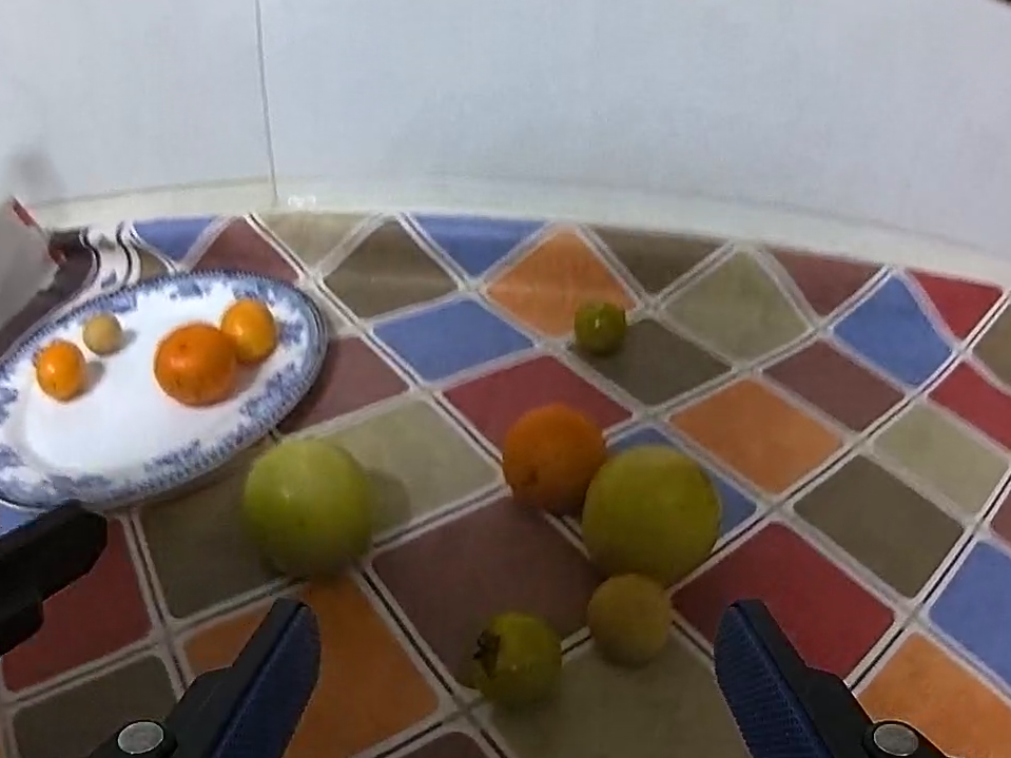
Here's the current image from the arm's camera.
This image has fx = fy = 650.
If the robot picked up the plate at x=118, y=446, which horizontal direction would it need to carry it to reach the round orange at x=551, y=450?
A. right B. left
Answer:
A
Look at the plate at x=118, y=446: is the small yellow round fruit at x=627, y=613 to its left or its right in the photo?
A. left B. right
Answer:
B
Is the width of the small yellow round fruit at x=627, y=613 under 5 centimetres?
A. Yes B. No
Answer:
A
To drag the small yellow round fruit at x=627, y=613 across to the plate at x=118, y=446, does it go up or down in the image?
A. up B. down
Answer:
A
